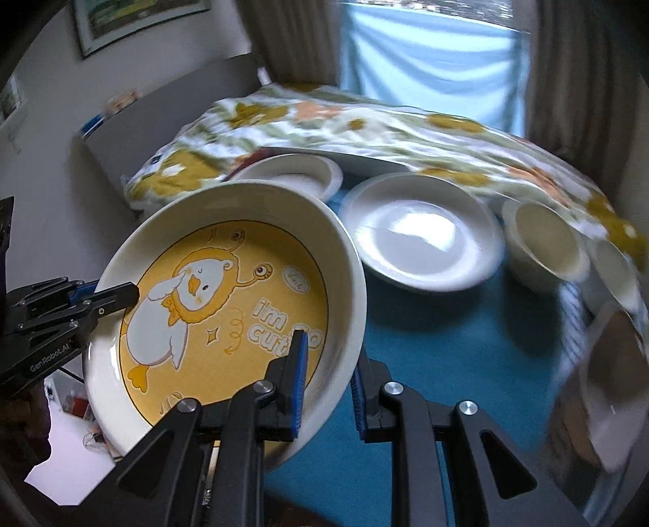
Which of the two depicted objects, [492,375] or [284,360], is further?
[492,375]

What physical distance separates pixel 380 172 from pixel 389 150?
1.603 ft

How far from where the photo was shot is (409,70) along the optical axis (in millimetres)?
966

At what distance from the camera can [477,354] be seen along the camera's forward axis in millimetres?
185

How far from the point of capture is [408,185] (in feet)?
0.948

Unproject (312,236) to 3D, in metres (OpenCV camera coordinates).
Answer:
(-0.007, -0.023, 0.140)

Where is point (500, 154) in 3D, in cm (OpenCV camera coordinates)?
(63.4, -44.1, 65.5)

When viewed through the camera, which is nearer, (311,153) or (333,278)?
(333,278)

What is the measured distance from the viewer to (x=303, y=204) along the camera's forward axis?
13.8cm

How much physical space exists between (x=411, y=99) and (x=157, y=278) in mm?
1503

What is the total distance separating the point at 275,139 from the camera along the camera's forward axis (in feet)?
2.725

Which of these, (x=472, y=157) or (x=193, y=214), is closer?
(x=193, y=214)

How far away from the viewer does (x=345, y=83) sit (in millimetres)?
1173

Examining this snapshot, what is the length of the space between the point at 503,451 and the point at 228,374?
126mm

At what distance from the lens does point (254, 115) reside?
3.101ft

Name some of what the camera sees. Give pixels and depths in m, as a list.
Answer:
- flowered quilt [365, 125]: 0.815 m
- white bowl-like dish [295, 172]: 0.369 m
- blue cloth [446, 365]: 0.186 m
- plain white plate [422, 231]: 0.269 m

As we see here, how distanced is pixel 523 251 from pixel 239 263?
0.840 feet

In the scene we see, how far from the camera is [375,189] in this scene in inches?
11.05
